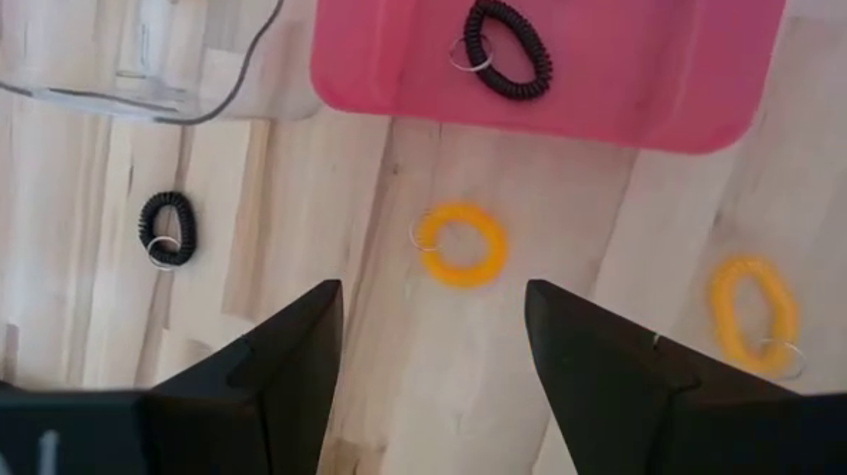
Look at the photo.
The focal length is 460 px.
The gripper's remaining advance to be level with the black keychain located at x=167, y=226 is 21.4 cm.
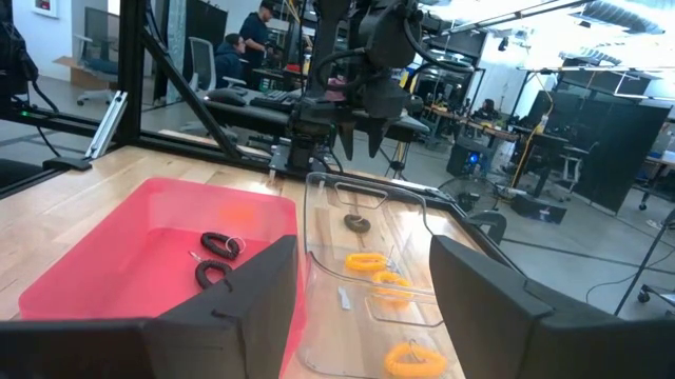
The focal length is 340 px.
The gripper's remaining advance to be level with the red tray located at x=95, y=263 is 16.3 cm.
